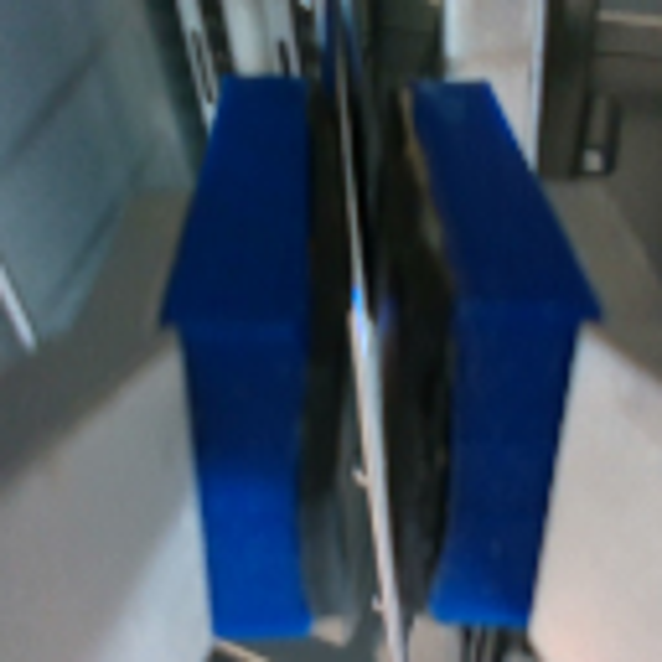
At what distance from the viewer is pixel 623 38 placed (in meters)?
0.238

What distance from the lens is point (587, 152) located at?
0.216 metres

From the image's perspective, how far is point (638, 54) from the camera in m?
0.239

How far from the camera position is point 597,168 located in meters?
0.215

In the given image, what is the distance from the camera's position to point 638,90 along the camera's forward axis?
24.3 centimetres
